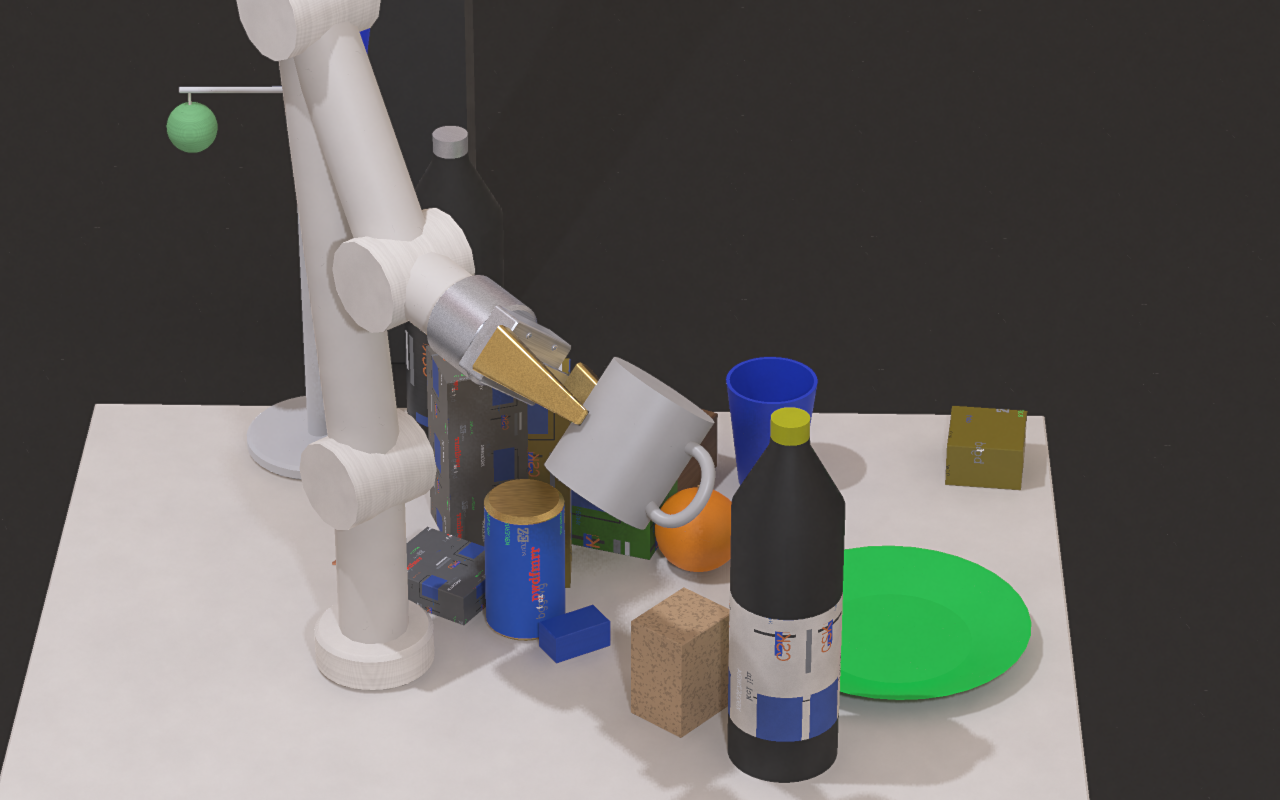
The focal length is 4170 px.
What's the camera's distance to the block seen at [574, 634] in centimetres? 342 centimeters
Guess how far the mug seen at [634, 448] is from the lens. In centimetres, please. 301 centimeters
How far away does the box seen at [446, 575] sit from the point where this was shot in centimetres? 349 centimeters
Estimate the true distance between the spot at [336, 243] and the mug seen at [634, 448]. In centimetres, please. 35 centimeters
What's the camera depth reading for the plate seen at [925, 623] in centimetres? 347 centimeters
